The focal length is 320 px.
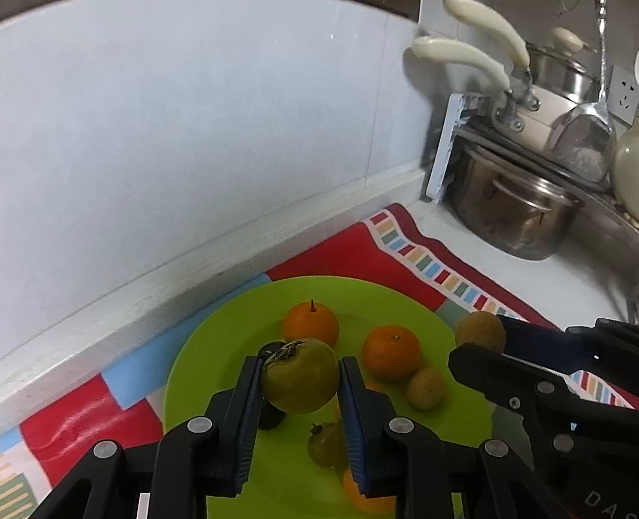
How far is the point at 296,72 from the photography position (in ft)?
0.67

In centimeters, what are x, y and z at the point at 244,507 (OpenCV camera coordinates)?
(-3.8, 13.2, 13.0)

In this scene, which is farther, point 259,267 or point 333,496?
point 259,267

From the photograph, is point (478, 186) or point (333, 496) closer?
point (333, 496)

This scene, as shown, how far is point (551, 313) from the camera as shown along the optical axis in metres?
0.29

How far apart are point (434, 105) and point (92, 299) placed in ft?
1.44

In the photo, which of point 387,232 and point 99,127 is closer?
point 99,127

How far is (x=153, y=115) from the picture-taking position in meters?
0.15

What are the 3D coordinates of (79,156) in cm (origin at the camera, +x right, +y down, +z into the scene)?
(-12.4, -5.7, 12.6)

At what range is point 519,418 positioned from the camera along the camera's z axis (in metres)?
0.20

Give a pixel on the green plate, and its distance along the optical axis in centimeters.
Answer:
(231, 348), 21.2 centimeters

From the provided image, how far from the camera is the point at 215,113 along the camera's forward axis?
0.585ft

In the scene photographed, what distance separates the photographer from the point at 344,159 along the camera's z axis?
302 millimetres

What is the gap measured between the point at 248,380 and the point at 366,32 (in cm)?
28.2

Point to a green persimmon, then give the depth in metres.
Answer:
(301, 381), 0.095 metres

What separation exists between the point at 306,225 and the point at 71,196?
0.20 metres

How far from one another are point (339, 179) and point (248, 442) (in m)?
0.27

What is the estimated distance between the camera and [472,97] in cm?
36.5

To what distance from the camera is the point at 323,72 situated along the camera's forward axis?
223 mm
